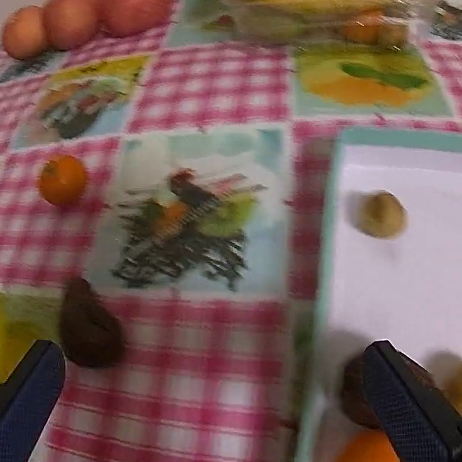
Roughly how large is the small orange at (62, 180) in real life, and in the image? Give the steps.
Physical span: about 3.6 cm
Edges: (50, 204), (76, 157)
Span in pixels = sqrt((76 - 50)^2 + (204 - 157)^2) = 54 px
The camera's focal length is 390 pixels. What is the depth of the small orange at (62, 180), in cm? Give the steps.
Depth = focal length * physical span / span in pixels = 390 * 3.6 / 54 = 26.0 cm
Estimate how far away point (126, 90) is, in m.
0.31
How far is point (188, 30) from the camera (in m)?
0.36
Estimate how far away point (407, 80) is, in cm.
24.9
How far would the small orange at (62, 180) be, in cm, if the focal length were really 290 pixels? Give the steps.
Depth = focal length * physical span / span in pixels = 290 * 3.6 / 54 = 19.3 cm
